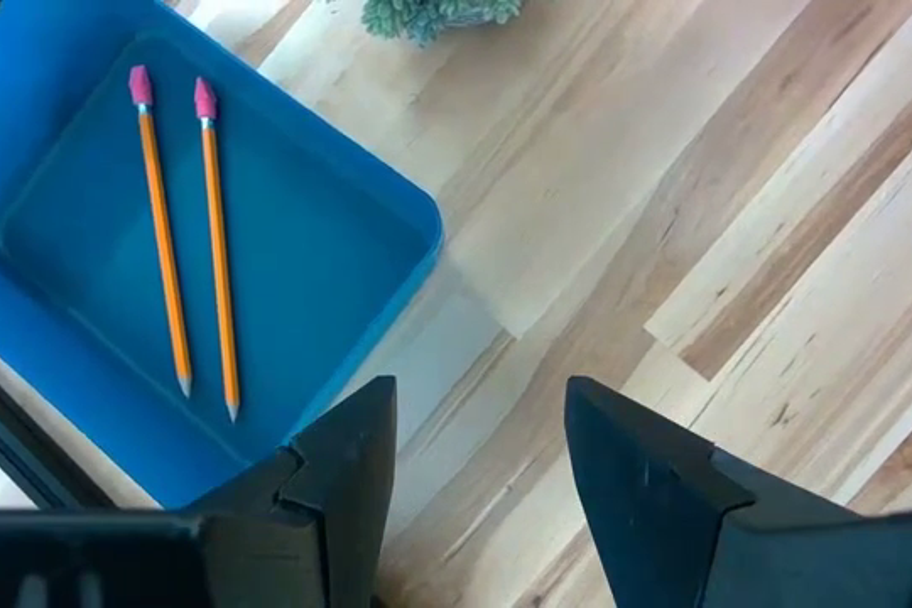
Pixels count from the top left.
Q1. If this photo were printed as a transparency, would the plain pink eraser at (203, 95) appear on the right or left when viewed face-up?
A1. left

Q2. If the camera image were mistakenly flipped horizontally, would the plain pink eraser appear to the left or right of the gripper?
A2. right

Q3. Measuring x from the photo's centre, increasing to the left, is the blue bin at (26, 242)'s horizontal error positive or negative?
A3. positive

